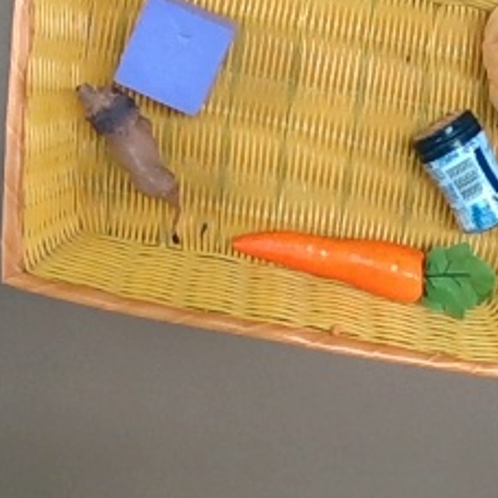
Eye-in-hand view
Prompt: Scanning the picture left to right like English text, which would you reach first, the purple cube at x=178, y=49 or the orange carrot?
Response: The purple cube.

Prompt: Does nudging the orange carrot toward the left edge of the picture mean closing in on the purple cube at x=178, y=49 sideways?
Response: Yes.

Prompt: In a NumPy image array indexed as img[row, col] with row 0 at the top, is the row index of the purple cube at x=178, y=49 smaller than that of the orange carrot?
Response: Yes.

Prompt: If a crop mistakenly cut the part of the basket at x=361, y=12 out of the photo, which half was kept, left or right?
Response: Left.

Prompt: Where would you grab the basket at x=361, y=12, its left or right side, to pull it in toward the middle of the image?
Response: Left.

